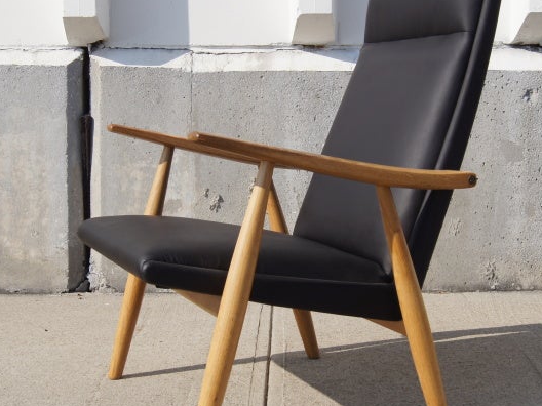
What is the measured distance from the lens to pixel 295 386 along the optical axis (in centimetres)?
241

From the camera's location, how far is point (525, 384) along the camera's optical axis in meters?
2.42

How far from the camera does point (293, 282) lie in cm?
191

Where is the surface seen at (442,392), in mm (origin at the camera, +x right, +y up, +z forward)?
(408, -449, 2050)

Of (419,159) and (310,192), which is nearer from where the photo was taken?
(419,159)

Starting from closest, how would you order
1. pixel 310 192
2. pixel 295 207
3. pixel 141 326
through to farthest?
1. pixel 310 192
2. pixel 141 326
3. pixel 295 207

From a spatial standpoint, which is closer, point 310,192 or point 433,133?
point 433,133

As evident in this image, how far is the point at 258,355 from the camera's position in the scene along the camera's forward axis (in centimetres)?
274

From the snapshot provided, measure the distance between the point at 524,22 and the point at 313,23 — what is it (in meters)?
0.89

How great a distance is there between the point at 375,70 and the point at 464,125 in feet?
1.65

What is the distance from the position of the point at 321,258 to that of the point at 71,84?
201cm

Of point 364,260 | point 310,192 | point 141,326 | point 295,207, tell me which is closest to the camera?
point 364,260

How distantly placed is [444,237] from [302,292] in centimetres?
191

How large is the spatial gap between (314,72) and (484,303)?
3.93ft

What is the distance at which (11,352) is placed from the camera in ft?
9.24

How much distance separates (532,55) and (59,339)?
2.27m

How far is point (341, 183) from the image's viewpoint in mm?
2485

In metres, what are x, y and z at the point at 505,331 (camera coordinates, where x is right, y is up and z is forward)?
(0.82, -0.45, 3.02)

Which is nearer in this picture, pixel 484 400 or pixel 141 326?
pixel 484 400

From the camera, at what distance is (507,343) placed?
2.85 meters

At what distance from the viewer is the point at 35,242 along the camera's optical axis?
147 inches

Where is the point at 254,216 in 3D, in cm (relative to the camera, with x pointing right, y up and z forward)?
(-4, -3, 181)

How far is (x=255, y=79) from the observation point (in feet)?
12.1
